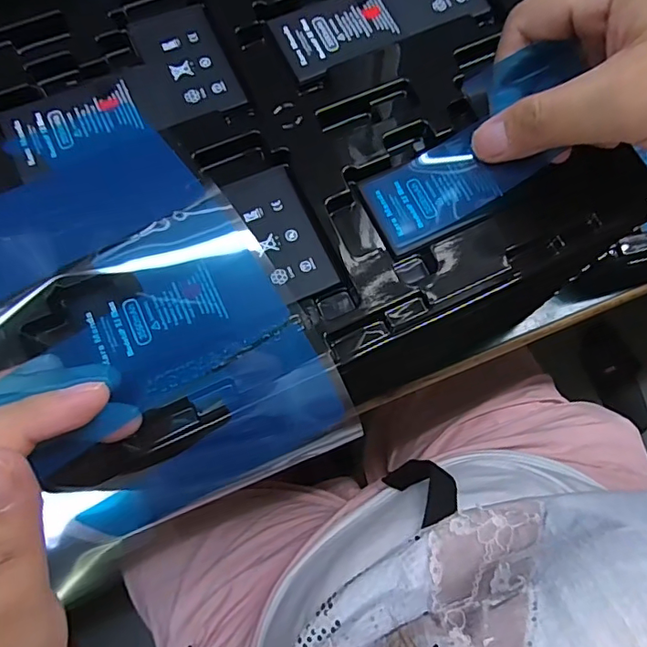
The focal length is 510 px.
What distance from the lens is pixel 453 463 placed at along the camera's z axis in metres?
0.402

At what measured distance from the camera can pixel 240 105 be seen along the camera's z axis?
0.239 meters

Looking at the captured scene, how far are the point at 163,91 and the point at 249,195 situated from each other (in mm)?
66

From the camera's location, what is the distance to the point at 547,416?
478mm

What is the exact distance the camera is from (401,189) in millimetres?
222

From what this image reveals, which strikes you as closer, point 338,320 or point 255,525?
point 338,320

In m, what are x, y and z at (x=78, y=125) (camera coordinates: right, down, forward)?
(-0.107, -0.086, 0.235)

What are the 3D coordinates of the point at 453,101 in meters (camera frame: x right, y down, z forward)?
(0.059, -0.100, 0.230)

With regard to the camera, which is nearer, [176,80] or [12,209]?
[12,209]

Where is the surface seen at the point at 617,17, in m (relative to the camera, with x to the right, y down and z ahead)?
(0.096, -0.100, 0.165)

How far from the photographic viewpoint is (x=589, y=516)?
0.817 ft

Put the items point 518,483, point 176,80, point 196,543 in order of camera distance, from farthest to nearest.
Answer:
point 196,543 > point 518,483 > point 176,80

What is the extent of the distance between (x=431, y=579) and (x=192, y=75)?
290 mm

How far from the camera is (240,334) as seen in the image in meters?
0.200

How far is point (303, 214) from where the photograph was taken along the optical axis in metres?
0.221

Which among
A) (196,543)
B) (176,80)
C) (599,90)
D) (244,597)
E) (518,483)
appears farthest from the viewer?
(196,543)

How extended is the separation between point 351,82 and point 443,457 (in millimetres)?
304

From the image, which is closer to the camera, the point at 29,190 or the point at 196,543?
the point at 29,190

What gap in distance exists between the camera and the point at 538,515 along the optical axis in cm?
27.2

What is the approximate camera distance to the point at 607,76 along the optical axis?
16.5 cm

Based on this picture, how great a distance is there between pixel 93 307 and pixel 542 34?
7.79 inches

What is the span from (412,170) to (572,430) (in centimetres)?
33.8

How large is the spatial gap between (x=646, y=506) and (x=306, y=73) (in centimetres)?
26.1
